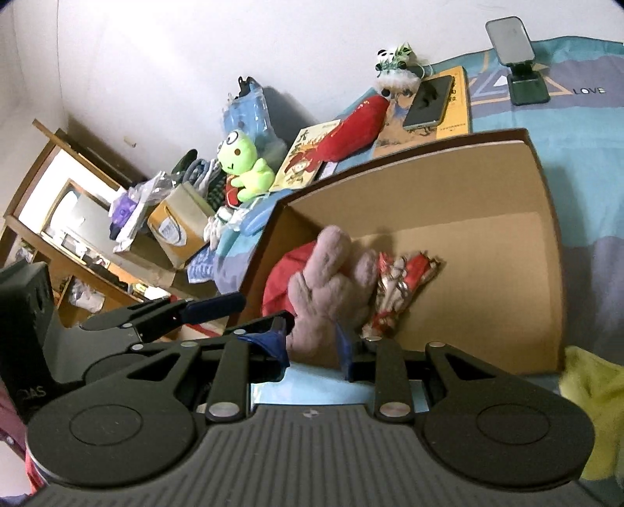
Give me the depth of the red plush at 351,132. About 52.0 centimetres
Is the open cardboard box at 448,183 farther from the camera than the spot at pixel 66,227, or is it the other way around? The spot at pixel 66,227
Determine whether the green frog plush at 244,164 or the red-and-white patterned pouch at 397,288 is closer to the camera. The red-and-white patterned pouch
Where along the depth axis is the pink plush at 335,284, counting from the camera? About 30.7 centimetres
Of the two, the spot at pixel 245,29 and the spot at pixel 479,152, which one is farther back? The spot at pixel 245,29
